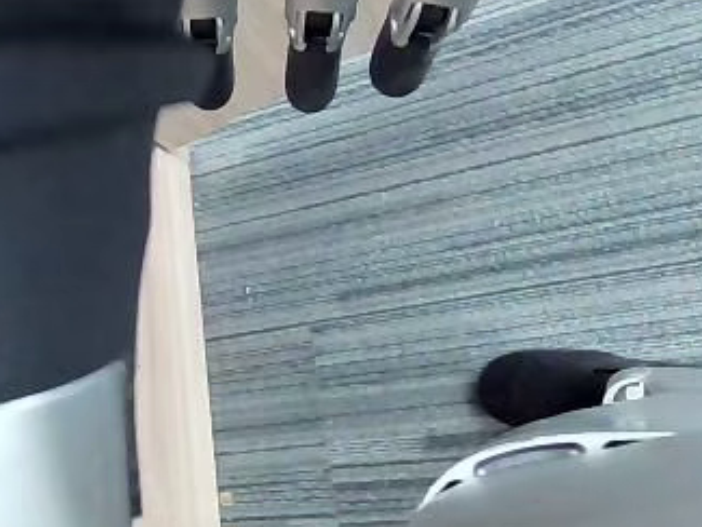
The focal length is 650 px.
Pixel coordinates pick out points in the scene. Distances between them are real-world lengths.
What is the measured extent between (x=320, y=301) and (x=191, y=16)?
54.4 centimetres

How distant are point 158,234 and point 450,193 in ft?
0.973

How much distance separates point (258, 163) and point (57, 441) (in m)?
0.677

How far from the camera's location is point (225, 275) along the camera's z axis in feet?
2.306

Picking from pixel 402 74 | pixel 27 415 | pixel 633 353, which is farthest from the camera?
pixel 633 353

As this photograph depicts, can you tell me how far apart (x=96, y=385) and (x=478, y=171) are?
2.031 ft

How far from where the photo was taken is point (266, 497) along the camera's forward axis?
2.139ft

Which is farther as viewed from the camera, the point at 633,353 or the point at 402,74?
the point at 633,353

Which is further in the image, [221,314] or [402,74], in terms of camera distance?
[221,314]

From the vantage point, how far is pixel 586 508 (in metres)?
0.103

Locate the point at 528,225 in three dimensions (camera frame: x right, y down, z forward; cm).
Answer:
(15.3, -3.5, 63.5)

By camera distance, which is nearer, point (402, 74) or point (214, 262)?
point (402, 74)

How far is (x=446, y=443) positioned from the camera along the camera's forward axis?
62.3 cm

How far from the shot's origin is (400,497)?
625 mm

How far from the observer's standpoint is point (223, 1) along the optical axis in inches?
5.44

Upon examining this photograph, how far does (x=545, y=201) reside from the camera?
635 millimetres

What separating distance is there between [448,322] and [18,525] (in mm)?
598

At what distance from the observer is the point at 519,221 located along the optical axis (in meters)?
0.638

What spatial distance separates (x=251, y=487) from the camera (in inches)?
25.91

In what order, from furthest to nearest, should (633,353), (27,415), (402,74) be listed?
(633,353)
(402,74)
(27,415)

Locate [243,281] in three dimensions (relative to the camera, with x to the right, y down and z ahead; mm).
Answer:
(-116, 20, 698)

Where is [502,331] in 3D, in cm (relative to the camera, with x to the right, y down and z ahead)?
(12.9, 6.0, 62.7)

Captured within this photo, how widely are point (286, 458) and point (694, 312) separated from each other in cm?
37.2
